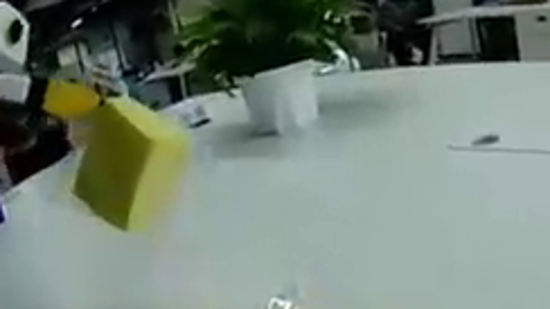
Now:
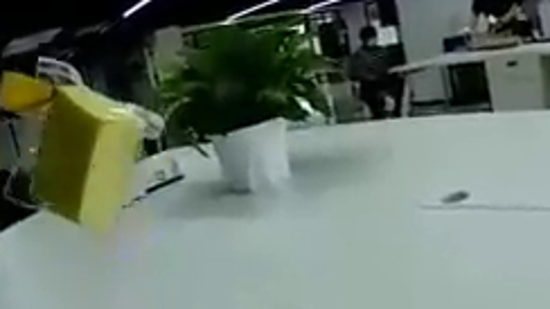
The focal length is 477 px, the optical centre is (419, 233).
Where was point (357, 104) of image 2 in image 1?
[383, 55]
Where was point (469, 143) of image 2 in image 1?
[499, 90]
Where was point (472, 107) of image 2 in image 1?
[500, 60]
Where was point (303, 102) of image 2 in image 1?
[332, 45]
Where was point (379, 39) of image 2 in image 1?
out of view
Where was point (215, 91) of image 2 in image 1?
[245, 32]
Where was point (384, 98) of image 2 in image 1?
[411, 49]
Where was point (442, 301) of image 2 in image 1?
[471, 238]
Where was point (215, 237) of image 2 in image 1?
[241, 177]
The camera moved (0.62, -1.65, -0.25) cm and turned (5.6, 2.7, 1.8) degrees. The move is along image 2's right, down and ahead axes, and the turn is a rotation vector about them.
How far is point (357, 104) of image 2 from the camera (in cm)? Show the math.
Same point in image 1: (383, 55)
Lens distortion: too large to triangulate
Estimated depth ≈ 467.8 cm
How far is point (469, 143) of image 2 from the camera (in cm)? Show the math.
Same point in image 1: (499, 90)
Lens distortion: too large to triangulate
Estimated depth ≈ 102.5 cm
